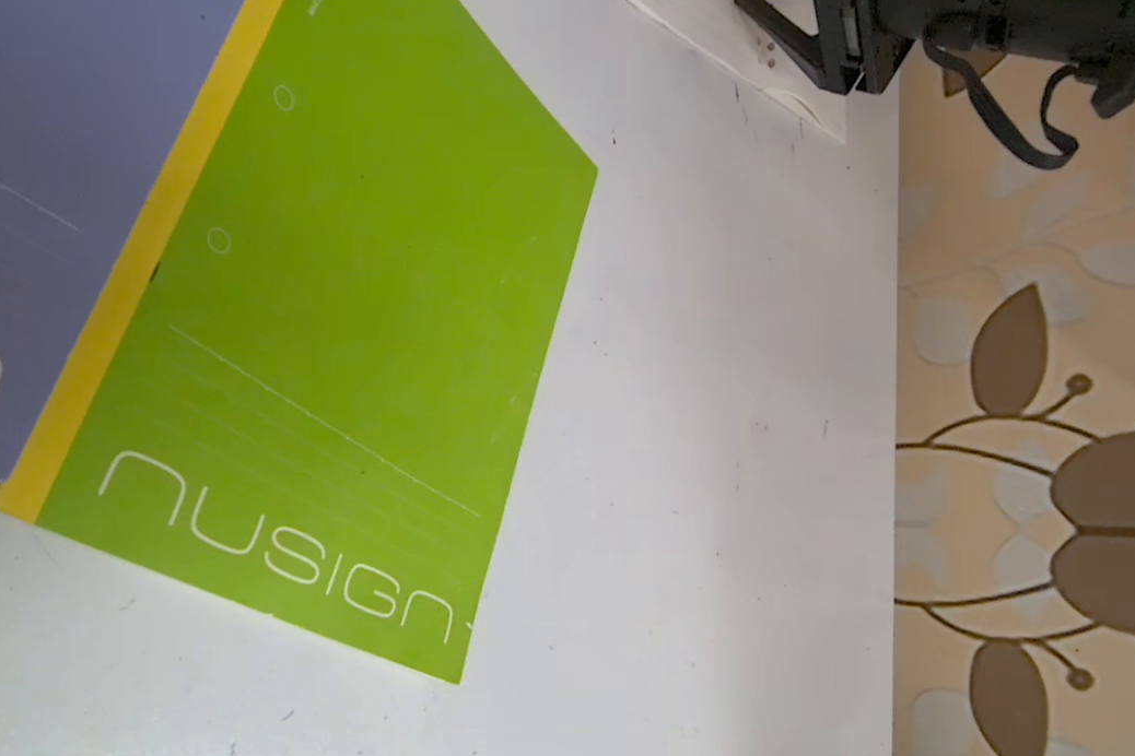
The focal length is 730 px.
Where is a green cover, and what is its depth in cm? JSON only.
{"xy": [301, 436], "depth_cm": 21.8}
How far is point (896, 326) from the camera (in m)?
0.647
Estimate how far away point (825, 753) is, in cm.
52.1
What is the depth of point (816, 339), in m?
0.512
